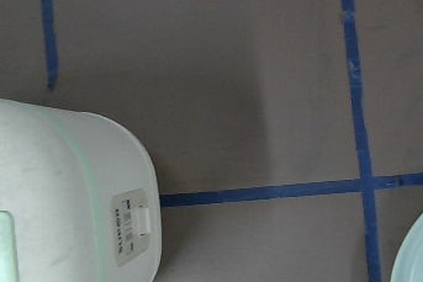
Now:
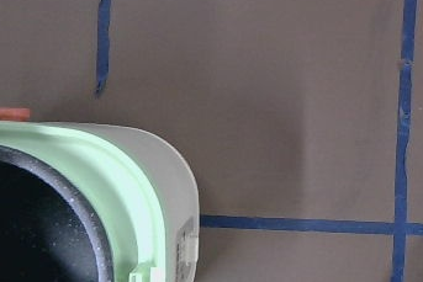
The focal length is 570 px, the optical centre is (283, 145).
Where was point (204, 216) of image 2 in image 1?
[166, 195]
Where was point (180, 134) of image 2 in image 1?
[134, 118]
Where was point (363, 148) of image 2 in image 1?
[317, 107]
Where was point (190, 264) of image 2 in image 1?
[146, 236]
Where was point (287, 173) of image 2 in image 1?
[245, 142]
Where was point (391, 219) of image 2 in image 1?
[357, 176]
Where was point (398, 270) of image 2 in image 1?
[371, 227]
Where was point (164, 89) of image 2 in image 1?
[113, 75]
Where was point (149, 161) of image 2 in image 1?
[76, 127]
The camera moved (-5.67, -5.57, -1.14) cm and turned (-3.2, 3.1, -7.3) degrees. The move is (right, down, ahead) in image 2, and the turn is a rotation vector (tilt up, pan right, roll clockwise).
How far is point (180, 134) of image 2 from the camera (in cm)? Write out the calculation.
In image 1: (134, 118)
Lens distortion: small
Without the rotation = (134, 118) rotated by (3.2, -3.1, 7.3) degrees = (107, 64)
Parallax in x = 107 - 180 = -73 px
Pixels from centre = 107 - 283 = -176 px
Depth = (focal length * move right - pixels from centre * move ahead) / parallax = (570 * (-5.67) - (-176) * (-1.14)) / (-73) = (-3231.9 - 200.64) / (-73) = -3432.54 / (-73) = 47.0 cm
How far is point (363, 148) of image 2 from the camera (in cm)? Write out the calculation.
In image 1: (317, 107)
Lens distortion: small
Without the rotation = (317, 107) rotated by (3.2, -3.1, 7.3) degrees = (293, 78)
Parallax in x = 293 - 363 = -70 px
Pixels from centre = 293 - 283 = 10 px
Depth = (focal length * move right - pixels from centre * move ahead) / parallax = (570 * (-5.67) - 10 * (-1.14)) / (-70) = (-3231.9 - (-11.4)) / (-70) = -3220.5 / (-70) = 46.0 cm
